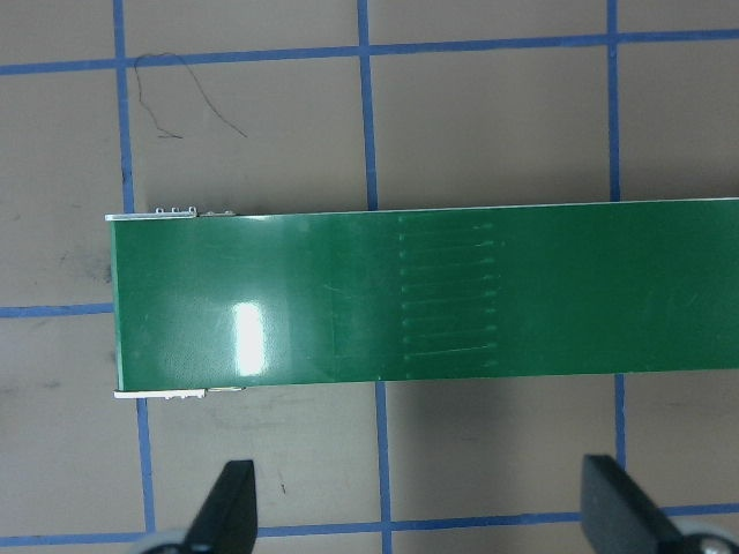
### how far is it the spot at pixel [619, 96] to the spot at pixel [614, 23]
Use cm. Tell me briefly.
roughly 7.2 cm

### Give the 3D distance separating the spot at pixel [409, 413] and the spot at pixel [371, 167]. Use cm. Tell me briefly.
25.1 cm

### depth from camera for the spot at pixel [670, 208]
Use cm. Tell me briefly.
Looks like 46.5 cm.

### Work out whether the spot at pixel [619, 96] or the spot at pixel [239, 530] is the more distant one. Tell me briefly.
The spot at pixel [619, 96], I'd say.

